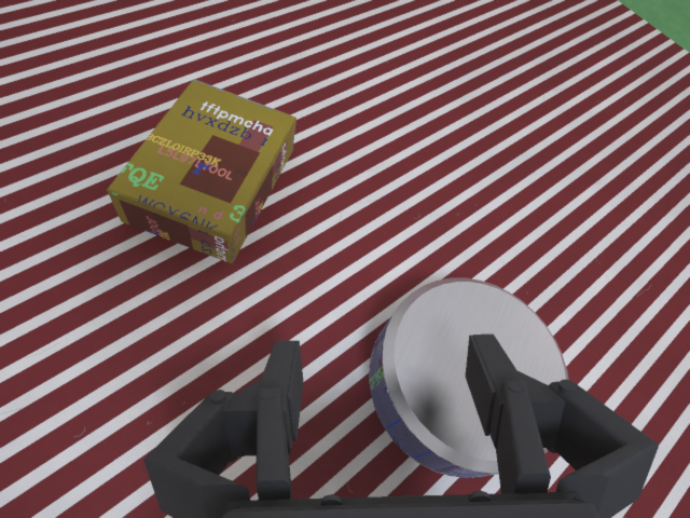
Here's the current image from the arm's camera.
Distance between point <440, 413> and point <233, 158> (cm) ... 15.6
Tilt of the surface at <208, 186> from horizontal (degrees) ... 0
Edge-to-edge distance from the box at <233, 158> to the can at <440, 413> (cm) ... 8.3
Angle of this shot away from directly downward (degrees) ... 30
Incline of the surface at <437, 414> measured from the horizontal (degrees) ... 0
